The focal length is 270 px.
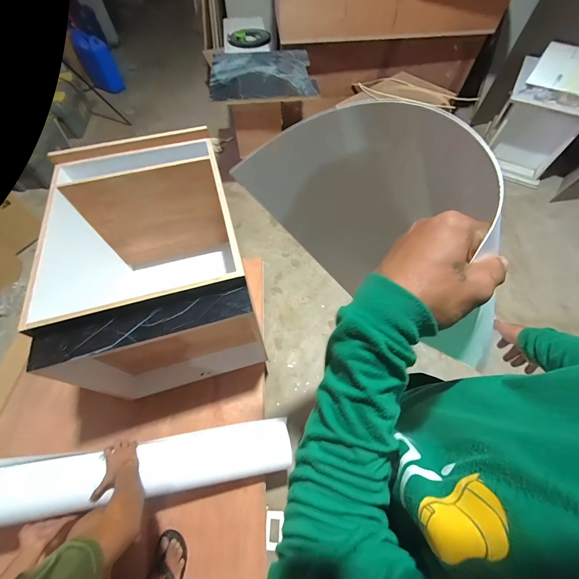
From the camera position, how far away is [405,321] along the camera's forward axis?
18.8 centimetres

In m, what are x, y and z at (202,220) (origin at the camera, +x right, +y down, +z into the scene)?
(-0.454, -0.362, 1.392)

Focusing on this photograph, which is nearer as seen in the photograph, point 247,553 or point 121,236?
point 247,553

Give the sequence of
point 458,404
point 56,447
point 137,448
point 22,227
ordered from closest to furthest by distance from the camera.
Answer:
1. point 458,404
2. point 137,448
3. point 56,447
4. point 22,227

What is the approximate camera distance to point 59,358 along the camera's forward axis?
0.726 m

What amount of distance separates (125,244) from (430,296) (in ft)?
4.870

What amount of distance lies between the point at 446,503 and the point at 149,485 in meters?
1.034

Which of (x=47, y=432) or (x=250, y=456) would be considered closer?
(x=250, y=456)

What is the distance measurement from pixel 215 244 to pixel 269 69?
1149 mm

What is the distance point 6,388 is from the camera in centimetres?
145.2

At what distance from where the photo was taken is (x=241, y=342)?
3.981ft

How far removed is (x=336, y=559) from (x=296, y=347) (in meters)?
1.294

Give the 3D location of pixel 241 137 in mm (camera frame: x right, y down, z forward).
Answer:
(-316, -1010, 1765)

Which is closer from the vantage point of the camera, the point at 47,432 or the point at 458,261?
the point at 458,261

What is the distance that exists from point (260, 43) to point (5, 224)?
2056mm

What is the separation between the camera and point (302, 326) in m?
1.513

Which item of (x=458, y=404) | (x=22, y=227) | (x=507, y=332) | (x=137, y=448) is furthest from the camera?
(x=22, y=227)

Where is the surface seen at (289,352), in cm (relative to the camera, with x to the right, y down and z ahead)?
(0.1, 34.3, 144.1)

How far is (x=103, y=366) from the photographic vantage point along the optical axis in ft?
3.341

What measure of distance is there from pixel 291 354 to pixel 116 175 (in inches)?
44.91

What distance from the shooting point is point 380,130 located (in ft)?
1.147

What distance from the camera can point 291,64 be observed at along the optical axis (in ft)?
5.540

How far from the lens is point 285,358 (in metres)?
1.426
